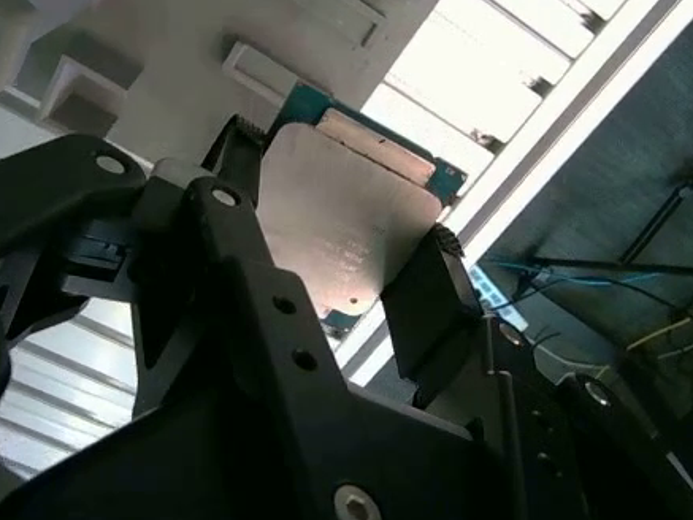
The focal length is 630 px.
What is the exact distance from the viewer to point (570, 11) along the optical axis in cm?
32.7

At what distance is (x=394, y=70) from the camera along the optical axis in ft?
1.090

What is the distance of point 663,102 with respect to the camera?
1.251 meters

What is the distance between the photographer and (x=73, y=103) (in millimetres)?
307

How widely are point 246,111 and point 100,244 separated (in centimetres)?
24.2

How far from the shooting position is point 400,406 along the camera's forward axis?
0.312 ft

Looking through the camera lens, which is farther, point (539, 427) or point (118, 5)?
point (118, 5)

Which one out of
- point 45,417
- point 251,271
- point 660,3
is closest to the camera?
point 251,271

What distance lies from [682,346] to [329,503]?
1.677 metres

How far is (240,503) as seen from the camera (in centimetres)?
6.9

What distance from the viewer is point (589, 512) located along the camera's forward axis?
0.279 feet

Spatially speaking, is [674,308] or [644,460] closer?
[644,460]

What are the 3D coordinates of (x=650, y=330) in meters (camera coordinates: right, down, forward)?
(0.692, 0.159, 1.496)

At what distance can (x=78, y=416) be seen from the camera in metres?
0.450

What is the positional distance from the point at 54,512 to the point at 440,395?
7.8 cm

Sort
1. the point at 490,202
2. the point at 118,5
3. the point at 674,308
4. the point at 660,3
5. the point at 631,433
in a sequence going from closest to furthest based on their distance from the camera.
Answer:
the point at 631,433 < the point at 118,5 < the point at 660,3 < the point at 490,202 < the point at 674,308

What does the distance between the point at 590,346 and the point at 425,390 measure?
4.854 feet

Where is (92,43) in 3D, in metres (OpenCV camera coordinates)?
(-0.129, -0.110, 0.305)

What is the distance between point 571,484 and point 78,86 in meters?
0.306

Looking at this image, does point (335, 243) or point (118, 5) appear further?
point (118, 5)

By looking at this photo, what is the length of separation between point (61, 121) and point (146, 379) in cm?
23.4

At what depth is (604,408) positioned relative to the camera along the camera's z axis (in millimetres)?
116

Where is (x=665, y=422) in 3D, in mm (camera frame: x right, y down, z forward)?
(661, 337, 1373)
